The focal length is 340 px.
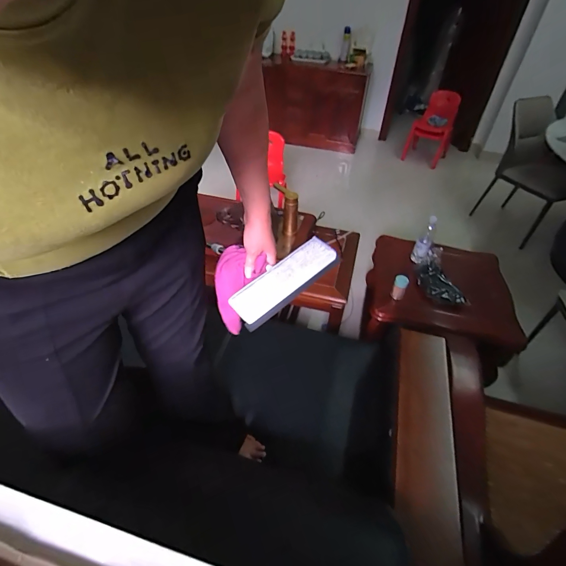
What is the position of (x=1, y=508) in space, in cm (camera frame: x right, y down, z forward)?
(-32.4, 26.0, 38.7)

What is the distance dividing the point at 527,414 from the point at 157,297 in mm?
1250

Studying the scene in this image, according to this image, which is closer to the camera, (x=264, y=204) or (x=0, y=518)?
(x=0, y=518)

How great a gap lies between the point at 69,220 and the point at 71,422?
0.453 metres

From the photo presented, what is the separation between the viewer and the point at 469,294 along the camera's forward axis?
1.520m

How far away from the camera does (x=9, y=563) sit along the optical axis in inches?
13.71

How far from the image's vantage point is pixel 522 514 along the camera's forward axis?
91.5 centimetres

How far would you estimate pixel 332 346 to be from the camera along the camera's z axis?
136.3 cm

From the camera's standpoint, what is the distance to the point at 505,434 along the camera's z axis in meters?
1.082

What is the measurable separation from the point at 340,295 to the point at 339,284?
1.98 inches

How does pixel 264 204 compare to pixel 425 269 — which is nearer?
pixel 264 204

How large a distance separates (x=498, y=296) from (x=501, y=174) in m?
1.164

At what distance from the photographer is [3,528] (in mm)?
374

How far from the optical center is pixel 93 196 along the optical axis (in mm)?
218

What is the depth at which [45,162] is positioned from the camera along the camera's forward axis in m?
0.187

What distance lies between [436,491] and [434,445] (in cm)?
11.0

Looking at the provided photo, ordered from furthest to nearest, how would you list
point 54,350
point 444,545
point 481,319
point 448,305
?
point 481,319 > point 448,305 > point 444,545 > point 54,350

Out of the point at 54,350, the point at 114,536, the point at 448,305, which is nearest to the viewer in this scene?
the point at 114,536

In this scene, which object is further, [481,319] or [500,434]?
[481,319]

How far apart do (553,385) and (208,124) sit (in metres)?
1.701

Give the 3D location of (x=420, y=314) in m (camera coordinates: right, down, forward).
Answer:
(0.524, 0.121, 1.282)

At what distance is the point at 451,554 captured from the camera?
24.06 inches

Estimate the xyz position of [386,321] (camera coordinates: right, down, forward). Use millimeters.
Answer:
(389, 146, 1263)
